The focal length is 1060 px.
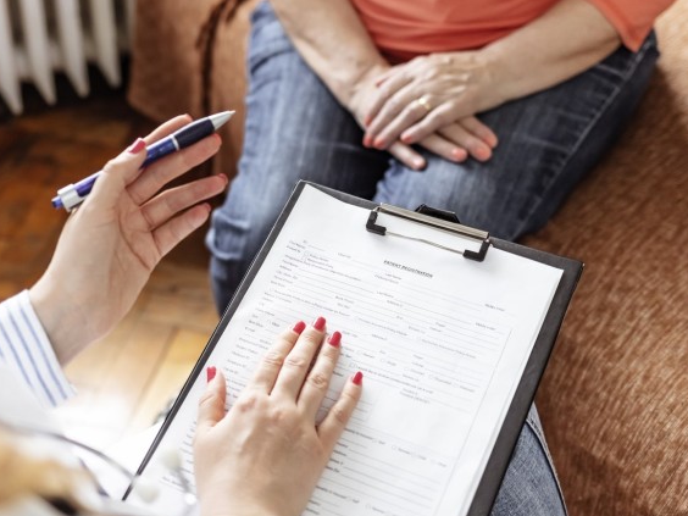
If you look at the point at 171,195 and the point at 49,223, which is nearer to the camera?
the point at 171,195

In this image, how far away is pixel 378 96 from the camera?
1.22m

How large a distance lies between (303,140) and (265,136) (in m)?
0.06

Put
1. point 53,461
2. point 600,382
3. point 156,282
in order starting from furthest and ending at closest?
point 156,282 → point 600,382 → point 53,461

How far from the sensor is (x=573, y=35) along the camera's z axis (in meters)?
1.25

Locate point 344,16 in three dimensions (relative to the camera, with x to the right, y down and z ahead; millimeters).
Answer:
(1, -298, 1294)

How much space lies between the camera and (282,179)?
48.2 inches

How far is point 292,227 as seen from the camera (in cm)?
93

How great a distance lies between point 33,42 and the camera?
180 centimetres

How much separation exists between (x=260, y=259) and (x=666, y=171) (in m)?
0.59

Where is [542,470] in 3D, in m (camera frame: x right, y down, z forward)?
(0.18, 0.19, 0.99)

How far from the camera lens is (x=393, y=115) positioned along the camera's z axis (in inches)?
48.0

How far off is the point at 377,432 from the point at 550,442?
42 centimetres

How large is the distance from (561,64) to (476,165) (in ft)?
0.56

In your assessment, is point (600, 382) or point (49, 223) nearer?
point (600, 382)

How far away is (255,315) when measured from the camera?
859 mm

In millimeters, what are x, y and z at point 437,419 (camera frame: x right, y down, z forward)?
(69, 119, 803)

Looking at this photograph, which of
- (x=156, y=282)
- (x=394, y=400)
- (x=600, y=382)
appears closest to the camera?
(x=394, y=400)

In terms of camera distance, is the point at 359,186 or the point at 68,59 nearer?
the point at 359,186

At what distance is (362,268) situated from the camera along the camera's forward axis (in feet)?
2.95

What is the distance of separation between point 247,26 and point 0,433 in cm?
107

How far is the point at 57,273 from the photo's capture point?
34.2 inches

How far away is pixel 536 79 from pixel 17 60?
1.05 meters
